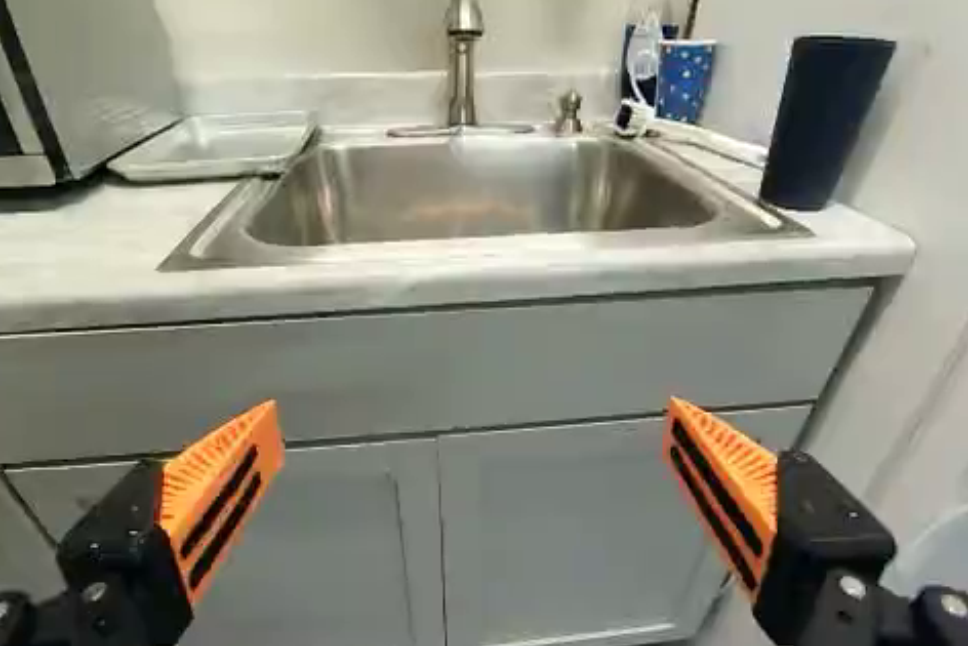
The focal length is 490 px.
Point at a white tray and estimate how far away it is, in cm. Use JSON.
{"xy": [212, 144], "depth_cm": 77.9}
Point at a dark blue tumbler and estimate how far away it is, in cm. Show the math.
Position in the image: (823, 124)
Endpoints: (806, 209), (846, 38)
Size in pixels = √((846 - 806)² + (209 - 38)²) = 176 px
True size ≈ 16.9 cm
Depth = focal length × true size / size in pixels = 490 × 16.9 / 176 = 47.1 cm
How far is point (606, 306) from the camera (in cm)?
47.3
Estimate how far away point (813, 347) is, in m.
0.536
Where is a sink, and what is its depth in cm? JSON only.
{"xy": [478, 191], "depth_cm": 87.2}
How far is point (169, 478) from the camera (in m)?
0.133
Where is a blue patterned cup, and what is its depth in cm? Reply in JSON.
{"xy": [686, 81], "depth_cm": 79.6}
